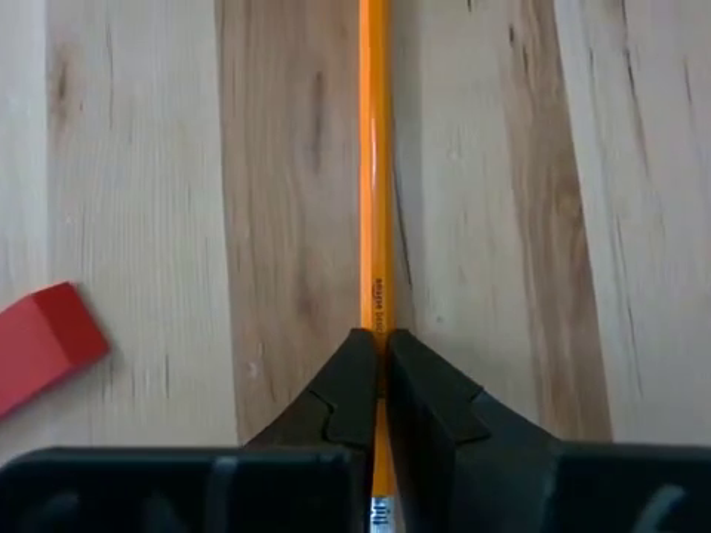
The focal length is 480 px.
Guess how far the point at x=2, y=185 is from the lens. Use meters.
~0.111 m.
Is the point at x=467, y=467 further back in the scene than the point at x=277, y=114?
No.
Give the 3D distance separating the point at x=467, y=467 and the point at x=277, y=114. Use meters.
~0.090 m.
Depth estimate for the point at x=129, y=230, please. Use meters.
~0.110 m.
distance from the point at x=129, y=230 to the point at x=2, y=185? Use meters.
~0.033 m.
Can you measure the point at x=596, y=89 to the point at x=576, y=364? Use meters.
~0.066 m.
